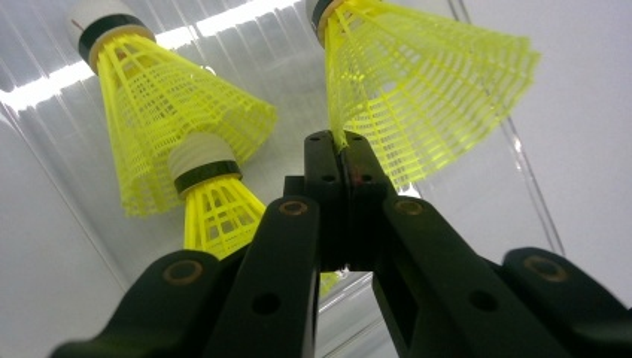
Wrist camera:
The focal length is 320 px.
In the comparison between pixel (565, 87) and pixel (228, 51), the closer to the camera is pixel (228, 51).
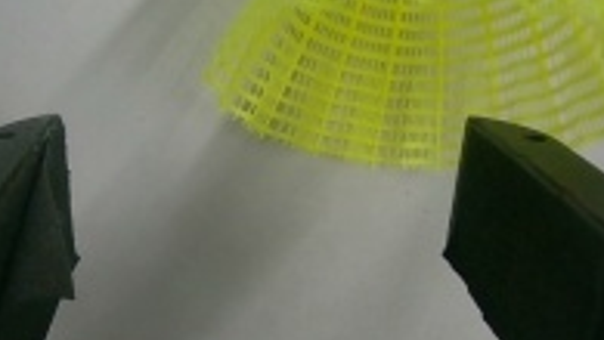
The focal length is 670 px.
In the comparison between pixel (88, 177) and pixel (469, 319), the closer to the camera is pixel (88, 177).
